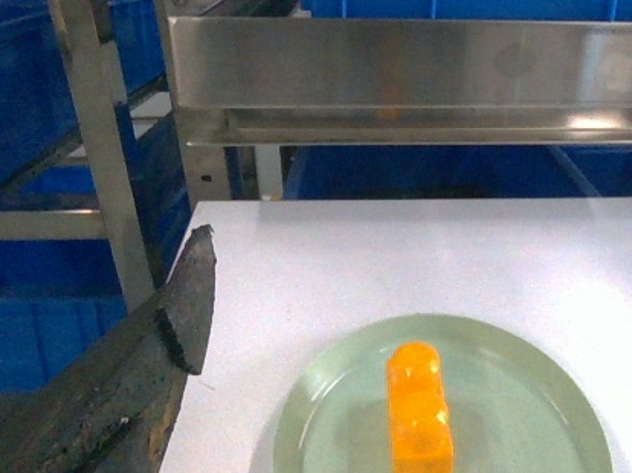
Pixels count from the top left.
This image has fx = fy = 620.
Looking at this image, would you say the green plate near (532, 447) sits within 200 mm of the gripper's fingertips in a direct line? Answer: no
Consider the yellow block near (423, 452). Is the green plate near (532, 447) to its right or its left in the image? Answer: right
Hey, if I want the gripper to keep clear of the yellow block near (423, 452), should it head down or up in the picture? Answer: up
